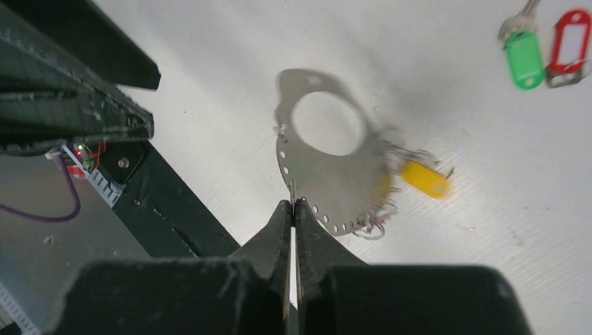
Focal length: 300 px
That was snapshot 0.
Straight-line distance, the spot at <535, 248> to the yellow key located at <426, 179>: 0.113 meters.
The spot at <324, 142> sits 0.318 meters from the camera.
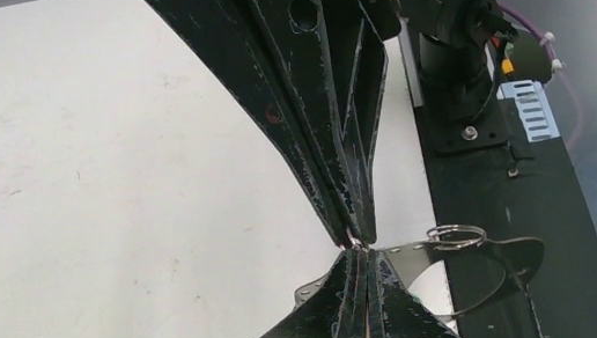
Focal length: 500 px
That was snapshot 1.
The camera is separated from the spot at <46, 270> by 0.494 meters.
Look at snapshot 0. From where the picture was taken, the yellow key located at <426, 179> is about 0.290 meters away.
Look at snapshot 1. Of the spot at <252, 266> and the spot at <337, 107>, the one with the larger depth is the spot at <252, 266>.
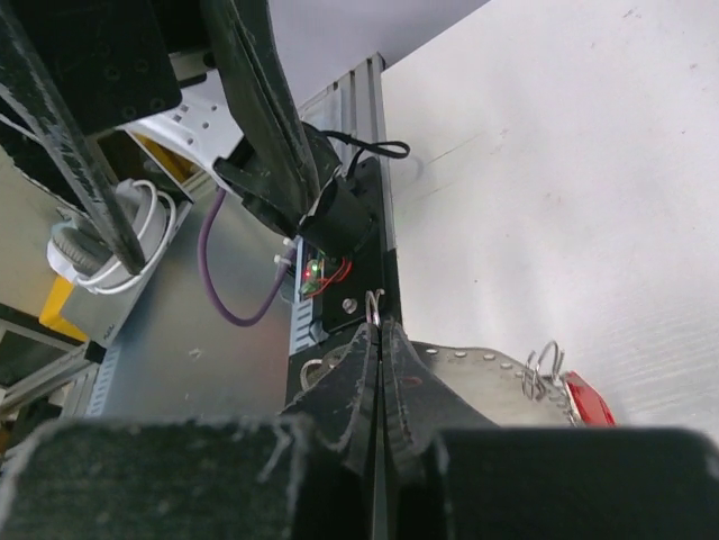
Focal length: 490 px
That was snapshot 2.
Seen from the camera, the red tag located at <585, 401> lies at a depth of 0.267 meters.
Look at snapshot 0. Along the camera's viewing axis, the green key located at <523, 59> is 0.248 meters out.
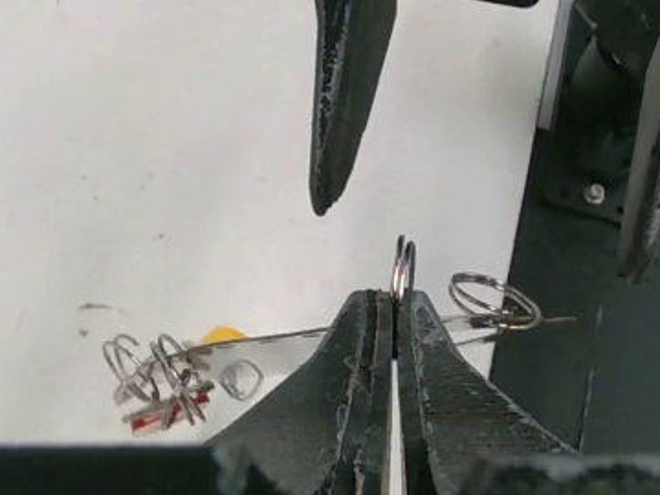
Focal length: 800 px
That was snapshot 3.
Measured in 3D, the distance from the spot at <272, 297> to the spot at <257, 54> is 0.178 meters.
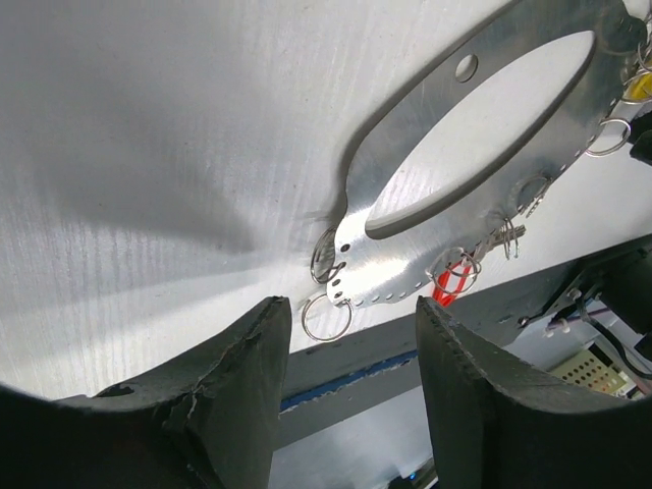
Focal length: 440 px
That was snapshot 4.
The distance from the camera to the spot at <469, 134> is 0.162 meters.
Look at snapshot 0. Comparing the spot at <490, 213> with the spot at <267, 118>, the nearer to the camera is the spot at <490, 213>.
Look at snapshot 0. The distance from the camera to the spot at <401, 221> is 0.308 meters.
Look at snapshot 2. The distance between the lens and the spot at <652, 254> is 0.290 meters.
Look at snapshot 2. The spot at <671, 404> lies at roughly 0.244 meters from the camera.
